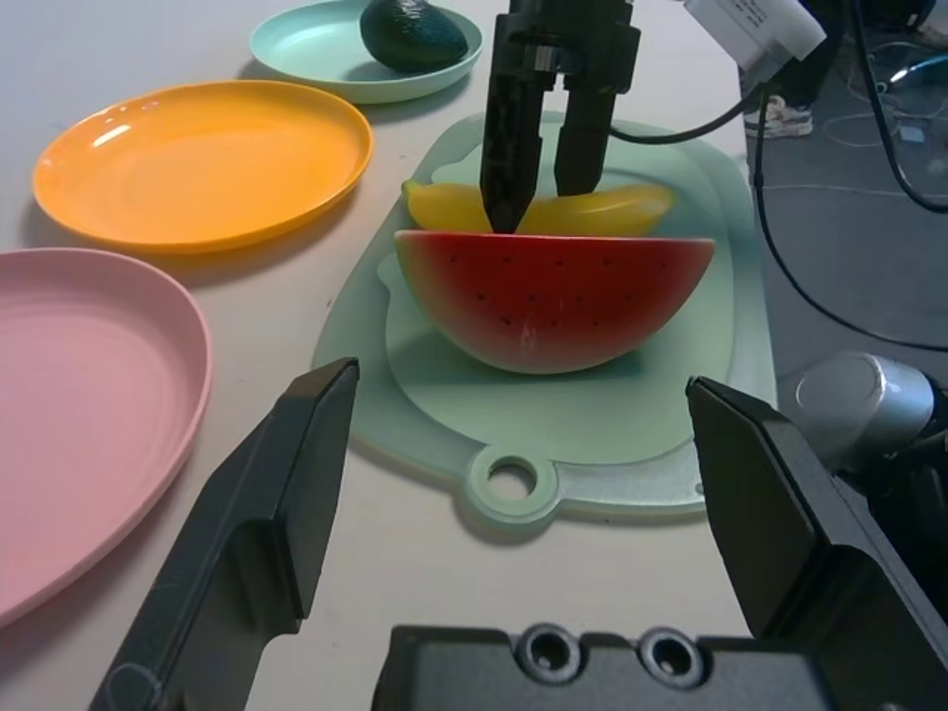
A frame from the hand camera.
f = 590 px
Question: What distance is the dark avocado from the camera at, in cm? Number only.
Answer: 45.1

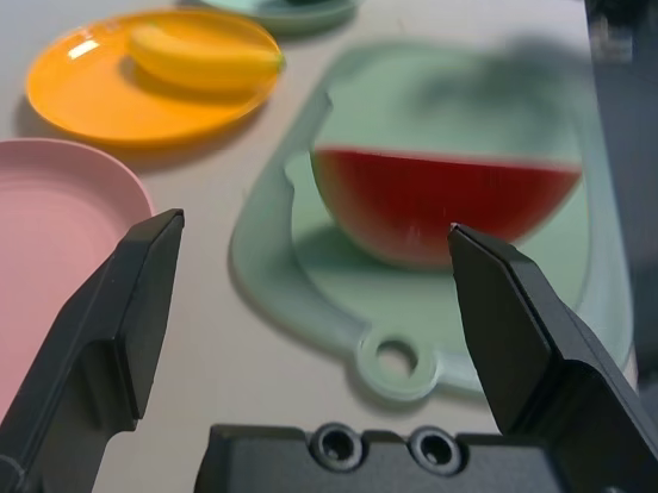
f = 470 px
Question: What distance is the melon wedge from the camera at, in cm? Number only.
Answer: 22.2

